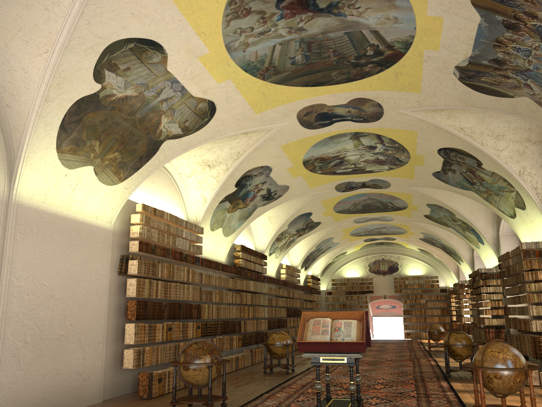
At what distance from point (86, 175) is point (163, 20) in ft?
12.8

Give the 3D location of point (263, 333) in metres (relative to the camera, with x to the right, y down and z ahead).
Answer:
(-0.35, 5.54, 21.67)

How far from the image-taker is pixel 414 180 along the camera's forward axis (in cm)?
1907

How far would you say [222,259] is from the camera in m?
18.9

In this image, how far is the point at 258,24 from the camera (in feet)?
29.9

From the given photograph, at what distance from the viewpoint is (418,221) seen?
26.7 meters

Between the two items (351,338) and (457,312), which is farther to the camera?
(457,312)

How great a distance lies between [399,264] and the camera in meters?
38.6

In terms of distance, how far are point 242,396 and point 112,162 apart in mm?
6364

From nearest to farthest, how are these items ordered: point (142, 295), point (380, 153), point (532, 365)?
point (532, 365)
point (142, 295)
point (380, 153)

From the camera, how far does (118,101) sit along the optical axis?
9.67 meters

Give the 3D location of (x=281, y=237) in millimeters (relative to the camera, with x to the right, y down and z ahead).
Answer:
(533, 1251, 24243)

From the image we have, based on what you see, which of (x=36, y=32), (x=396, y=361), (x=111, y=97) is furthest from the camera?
(x=396, y=361)

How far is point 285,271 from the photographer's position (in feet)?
88.3

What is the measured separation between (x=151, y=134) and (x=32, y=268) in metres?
4.02

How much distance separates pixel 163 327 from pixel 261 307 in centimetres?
1130

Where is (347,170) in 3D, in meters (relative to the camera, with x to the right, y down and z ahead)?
(3.02, -1.68, 18.56)

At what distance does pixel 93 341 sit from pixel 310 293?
2765 cm

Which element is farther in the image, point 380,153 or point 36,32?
point 380,153

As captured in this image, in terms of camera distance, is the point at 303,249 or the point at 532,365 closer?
the point at 532,365

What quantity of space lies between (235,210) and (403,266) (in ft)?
80.4

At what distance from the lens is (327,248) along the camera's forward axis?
3369 cm

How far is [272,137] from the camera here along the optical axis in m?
14.2
